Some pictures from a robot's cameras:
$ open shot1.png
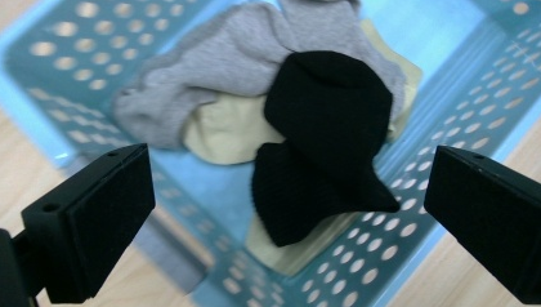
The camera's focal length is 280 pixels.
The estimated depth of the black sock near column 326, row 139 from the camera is 6.2 inches.
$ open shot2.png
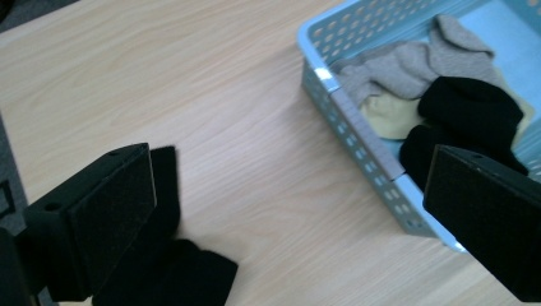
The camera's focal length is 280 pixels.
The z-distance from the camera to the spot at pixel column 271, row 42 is 12.8 inches.
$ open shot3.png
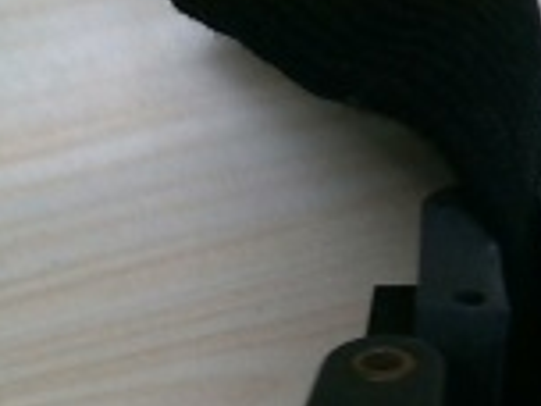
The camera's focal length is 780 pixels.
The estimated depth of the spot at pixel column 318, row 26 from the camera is 5.6 inches.
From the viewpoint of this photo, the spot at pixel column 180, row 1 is 6.6 inches away.
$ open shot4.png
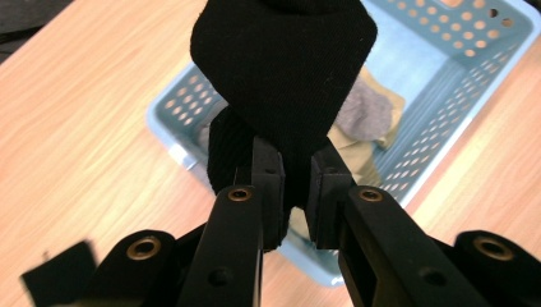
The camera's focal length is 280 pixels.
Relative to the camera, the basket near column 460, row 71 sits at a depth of 12.4 inches.
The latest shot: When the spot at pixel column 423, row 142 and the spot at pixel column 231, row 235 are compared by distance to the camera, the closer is the spot at pixel column 231, row 235.
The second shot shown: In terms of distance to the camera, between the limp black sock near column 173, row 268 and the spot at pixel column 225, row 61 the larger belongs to the spot at pixel column 225, row 61.
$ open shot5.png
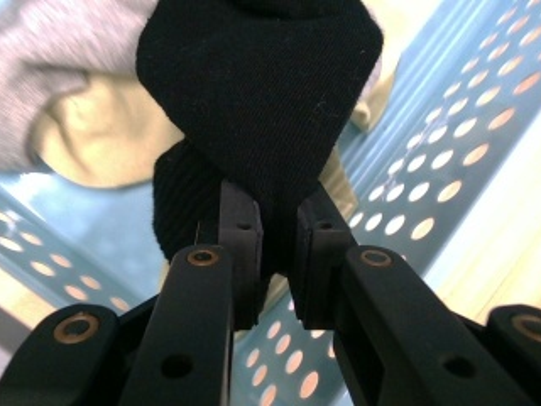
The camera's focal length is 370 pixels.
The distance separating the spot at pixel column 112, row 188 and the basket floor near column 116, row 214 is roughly 0.5 inches.
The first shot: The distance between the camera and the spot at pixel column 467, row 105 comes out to 7.6 inches.
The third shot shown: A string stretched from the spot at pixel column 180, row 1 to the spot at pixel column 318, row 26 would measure 1.4 inches.
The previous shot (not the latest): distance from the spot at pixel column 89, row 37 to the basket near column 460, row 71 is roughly 17.7 inches
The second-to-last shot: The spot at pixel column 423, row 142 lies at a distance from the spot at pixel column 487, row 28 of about 5.1 inches.
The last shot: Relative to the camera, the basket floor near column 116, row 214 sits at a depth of 6.6 inches.
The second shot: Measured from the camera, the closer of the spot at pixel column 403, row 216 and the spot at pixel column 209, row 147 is the spot at pixel column 403, row 216.
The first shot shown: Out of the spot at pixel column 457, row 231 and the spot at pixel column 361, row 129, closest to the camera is the spot at pixel column 457, row 231.
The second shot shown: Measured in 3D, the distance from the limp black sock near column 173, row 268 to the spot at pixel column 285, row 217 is 4.5 inches.
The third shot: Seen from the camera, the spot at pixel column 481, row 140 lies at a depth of 4.4 inches.
